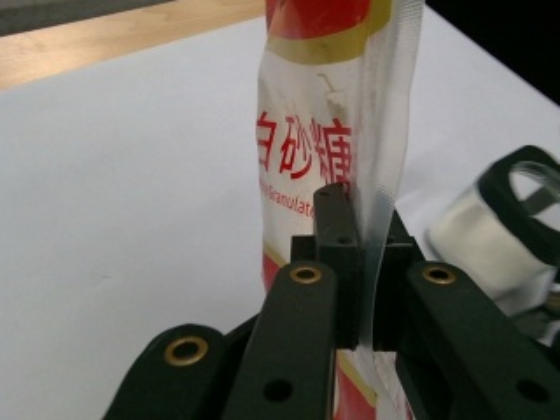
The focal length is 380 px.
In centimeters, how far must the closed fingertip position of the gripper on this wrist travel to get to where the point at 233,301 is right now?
14.1

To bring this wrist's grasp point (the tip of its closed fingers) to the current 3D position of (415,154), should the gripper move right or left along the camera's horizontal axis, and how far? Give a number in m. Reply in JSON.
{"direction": "right", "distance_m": 0.107}

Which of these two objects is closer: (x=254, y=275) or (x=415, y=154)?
(x=254, y=275)

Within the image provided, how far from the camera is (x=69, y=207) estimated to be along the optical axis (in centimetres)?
24.2

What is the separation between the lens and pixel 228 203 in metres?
0.27

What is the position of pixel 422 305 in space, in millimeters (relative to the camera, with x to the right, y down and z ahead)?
(26, 17, 66)

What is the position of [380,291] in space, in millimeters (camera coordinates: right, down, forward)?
(22, 18, 83)

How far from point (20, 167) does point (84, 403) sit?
0.15 meters

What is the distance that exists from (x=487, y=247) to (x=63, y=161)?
0.28 m

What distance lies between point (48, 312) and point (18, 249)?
42mm

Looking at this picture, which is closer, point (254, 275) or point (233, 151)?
point (254, 275)

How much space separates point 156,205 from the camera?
0.839 ft

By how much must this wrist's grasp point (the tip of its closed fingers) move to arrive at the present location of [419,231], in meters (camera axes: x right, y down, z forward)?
(0.092, 0.015, 0.184)

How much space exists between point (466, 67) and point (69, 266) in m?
0.46

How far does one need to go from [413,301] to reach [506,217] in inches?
7.32

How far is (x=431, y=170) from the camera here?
0.34 metres

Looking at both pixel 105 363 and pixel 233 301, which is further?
pixel 233 301

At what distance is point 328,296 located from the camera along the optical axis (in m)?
0.07

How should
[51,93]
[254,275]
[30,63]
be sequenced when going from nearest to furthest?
1. [254,275]
2. [51,93]
3. [30,63]

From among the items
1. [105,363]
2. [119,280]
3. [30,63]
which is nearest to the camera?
[105,363]

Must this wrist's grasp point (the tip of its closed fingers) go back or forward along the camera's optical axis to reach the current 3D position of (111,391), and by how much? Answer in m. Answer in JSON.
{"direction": "forward", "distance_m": 0.084}

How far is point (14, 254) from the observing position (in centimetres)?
22.0

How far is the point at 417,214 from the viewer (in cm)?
30.5

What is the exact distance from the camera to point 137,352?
20.6cm

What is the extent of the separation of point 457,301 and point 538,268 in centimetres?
20.2

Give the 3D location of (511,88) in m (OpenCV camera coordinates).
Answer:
(0.287, -0.151, 0.446)

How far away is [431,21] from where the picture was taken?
486 millimetres
